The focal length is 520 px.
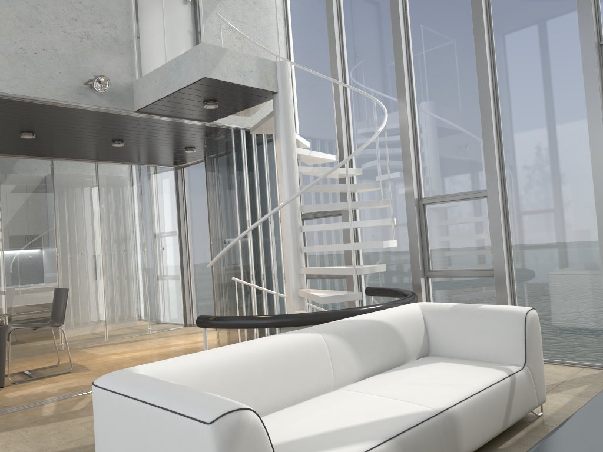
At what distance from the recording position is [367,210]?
20.0ft

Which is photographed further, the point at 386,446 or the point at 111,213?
the point at 111,213

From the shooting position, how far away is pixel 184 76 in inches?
184

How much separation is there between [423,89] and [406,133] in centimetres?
50

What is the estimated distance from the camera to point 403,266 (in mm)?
5764

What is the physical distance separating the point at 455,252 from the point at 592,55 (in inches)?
83.6

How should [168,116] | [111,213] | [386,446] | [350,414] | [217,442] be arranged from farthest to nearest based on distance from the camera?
[111,213] > [168,116] > [350,414] > [386,446] > [217,442]

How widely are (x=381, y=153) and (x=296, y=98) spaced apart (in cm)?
161

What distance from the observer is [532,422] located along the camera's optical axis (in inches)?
129

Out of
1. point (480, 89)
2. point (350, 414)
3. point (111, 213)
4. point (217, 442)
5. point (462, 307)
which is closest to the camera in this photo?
point (217, 442)

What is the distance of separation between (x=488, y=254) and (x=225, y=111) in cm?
306

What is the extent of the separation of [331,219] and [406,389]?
3.79 metres

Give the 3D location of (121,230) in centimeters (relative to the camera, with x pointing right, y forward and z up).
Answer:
(-277, 802, -7)

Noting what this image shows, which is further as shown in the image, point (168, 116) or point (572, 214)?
point (168, 116)

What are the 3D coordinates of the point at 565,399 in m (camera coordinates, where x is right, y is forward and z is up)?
(1.85, 3.66, -1.22)

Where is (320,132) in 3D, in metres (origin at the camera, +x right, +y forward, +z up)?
(0.23, 6.60, 1.19)

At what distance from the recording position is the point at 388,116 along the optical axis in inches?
230

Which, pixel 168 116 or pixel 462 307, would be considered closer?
pixel 462 307

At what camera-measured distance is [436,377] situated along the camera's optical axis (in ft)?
9.96

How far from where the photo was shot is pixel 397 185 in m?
5.80

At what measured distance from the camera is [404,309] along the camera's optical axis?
146 inches

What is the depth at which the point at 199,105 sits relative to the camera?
525cm

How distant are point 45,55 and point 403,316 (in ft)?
12.8
